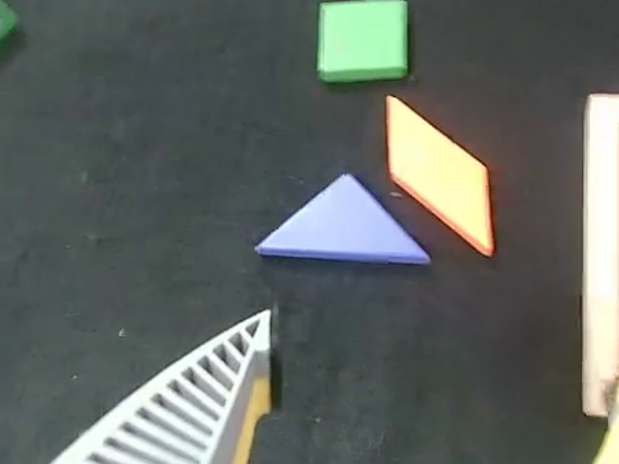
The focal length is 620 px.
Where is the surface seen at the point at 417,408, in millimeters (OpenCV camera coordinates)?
(38, 62, 220)

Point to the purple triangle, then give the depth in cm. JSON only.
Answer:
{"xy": [343, 229], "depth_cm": 23.4}

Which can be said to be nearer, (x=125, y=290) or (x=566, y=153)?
(x=566, y=153)

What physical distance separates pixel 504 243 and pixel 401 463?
0.283 ft

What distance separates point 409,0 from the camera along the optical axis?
10.48 inches

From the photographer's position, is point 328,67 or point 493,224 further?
point 328,67

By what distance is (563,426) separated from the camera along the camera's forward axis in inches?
8.28

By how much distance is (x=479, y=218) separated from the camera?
8.92 inches

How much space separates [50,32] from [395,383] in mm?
230

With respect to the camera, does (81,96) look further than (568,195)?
Yes

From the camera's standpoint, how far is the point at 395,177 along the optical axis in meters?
0.239

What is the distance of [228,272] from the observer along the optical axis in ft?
0.813

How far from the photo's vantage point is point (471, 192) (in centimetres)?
22.9

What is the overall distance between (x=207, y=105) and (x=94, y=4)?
85 millimetres

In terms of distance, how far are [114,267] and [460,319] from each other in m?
0.140

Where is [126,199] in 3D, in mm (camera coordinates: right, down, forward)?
(-78, -14, 266)

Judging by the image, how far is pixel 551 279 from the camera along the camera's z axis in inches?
8.79

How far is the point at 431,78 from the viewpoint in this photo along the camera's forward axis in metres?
0.254
